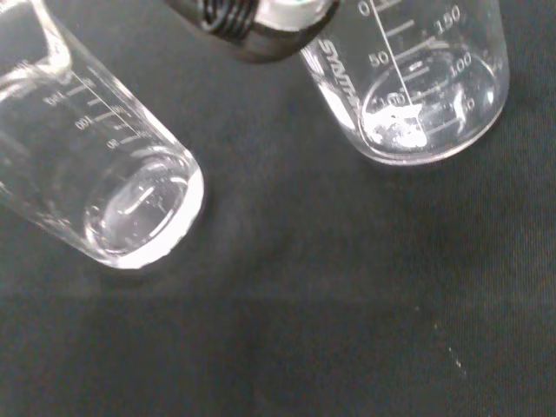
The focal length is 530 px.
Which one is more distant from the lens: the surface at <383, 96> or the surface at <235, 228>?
surface at <235, 228>
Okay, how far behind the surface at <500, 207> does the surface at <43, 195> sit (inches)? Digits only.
1
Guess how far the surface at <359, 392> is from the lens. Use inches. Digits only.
7
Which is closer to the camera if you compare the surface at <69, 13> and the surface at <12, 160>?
surface at <12, 160>
